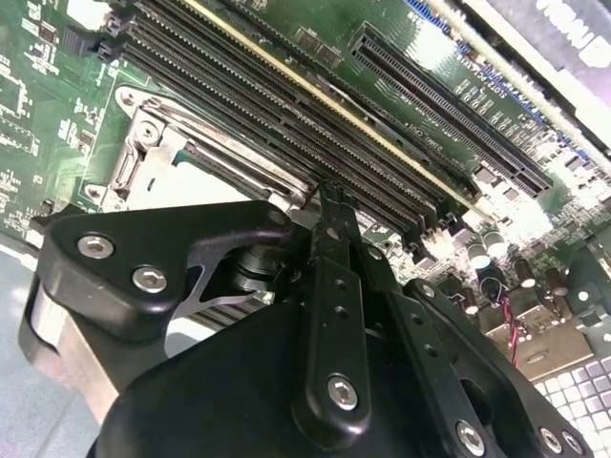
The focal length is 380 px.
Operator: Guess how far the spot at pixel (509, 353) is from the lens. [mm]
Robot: 188 mm.
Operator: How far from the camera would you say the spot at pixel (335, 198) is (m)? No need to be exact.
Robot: Roughly 0.15 m from the viewpoint.
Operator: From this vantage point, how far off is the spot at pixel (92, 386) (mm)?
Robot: Around 65 mm.
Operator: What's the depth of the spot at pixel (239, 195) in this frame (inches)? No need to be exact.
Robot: The depth is 6 in.
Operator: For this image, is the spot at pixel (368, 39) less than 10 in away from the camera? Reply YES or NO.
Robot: YES
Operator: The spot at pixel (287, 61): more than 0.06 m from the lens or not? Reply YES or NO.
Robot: YES
